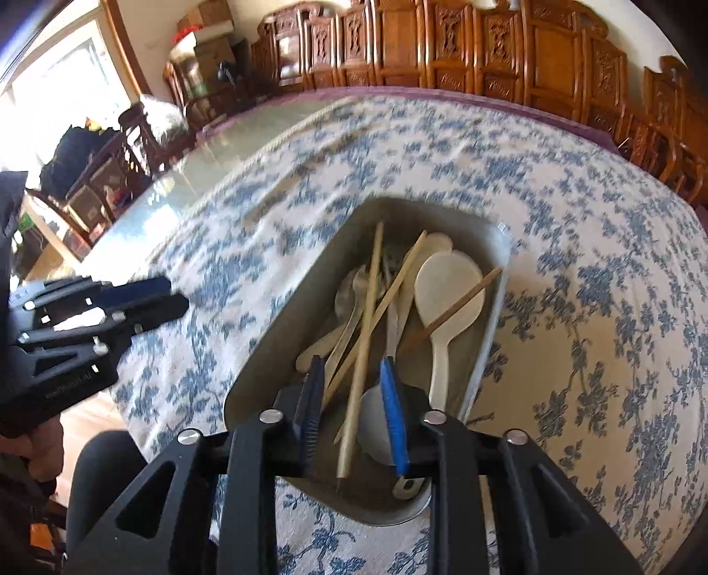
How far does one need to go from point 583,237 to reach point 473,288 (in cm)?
18.4

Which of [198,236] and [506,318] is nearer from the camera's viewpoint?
[506,318]

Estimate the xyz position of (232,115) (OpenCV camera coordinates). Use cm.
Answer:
(-70.0, -106.9, 121.6)

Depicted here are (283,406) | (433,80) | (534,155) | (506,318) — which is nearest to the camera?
(283,406)

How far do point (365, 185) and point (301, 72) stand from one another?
4.873 feet

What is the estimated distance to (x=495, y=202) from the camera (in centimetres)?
26.4

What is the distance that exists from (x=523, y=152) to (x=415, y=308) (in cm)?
35.3

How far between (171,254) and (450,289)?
0.362 meters

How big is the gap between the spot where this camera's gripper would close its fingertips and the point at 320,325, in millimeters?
85

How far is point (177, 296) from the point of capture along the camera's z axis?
139 millimetres

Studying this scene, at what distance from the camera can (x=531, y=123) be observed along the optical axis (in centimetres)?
39.3

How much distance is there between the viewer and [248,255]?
28.1 cm

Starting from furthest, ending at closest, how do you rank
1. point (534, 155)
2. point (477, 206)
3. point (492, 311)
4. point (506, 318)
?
1. point (534, 155)
2. point (477, 206)
3. point (506, 318)
4. point (492, 311)

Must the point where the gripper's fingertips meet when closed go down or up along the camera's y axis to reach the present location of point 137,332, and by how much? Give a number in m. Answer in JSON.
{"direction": "up", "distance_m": 0.018}

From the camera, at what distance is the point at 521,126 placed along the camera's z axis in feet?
1.264

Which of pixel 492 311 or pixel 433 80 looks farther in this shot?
pixel 433 80

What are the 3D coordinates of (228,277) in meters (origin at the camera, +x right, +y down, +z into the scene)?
(-0.133, -0.022, 0.270)

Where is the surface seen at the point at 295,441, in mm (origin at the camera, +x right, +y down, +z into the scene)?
(-16, 40, 67)

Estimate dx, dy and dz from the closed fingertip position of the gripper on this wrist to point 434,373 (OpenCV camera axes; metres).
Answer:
(0.049, 0.009, 0.027)

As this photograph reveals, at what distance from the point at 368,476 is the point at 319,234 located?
0.226 m

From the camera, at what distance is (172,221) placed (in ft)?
1.257

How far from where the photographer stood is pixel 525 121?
401 mm

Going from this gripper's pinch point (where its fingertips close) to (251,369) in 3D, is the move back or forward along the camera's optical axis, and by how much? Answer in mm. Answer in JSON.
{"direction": "forward", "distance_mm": 21}

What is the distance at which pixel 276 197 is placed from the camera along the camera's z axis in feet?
1.109

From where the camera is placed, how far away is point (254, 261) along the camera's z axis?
0.274 metres

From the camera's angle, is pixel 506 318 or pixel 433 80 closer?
pixel 506 318

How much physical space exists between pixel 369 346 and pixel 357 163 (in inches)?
10.93
